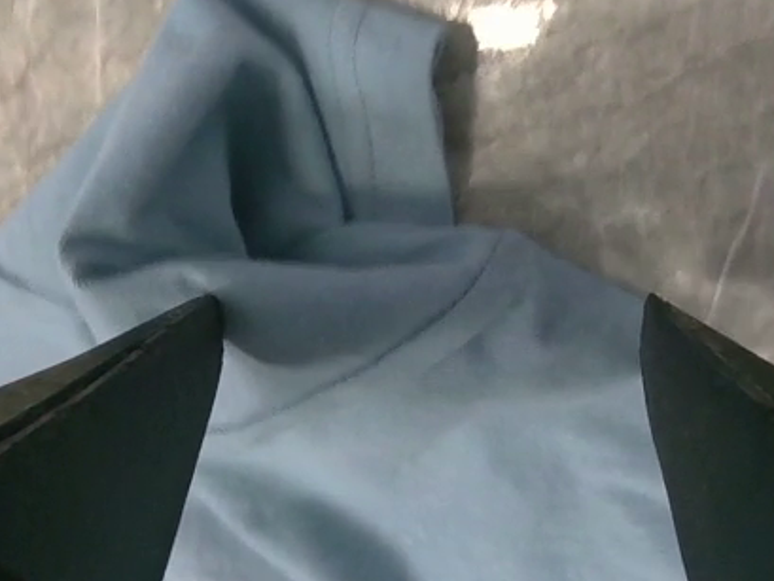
Q1. How much distance separates the camera from the blue cloth @ 428,498? (in centimeters)
A1. About 20.4 centimetres

